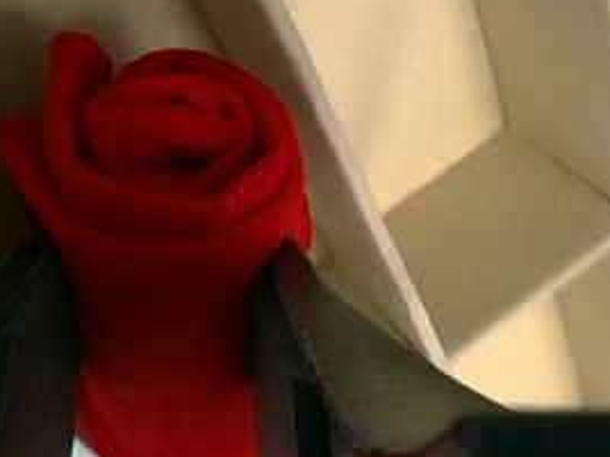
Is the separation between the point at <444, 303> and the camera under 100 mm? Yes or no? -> No.
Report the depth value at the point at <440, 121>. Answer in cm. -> ~21.2 cm.
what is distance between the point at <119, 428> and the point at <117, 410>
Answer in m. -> ~0.005 m.
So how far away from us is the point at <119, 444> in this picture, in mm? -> ~144 mm.
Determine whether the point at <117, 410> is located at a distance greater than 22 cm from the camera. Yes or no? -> No.
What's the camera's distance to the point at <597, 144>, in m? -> ~0.196 m.
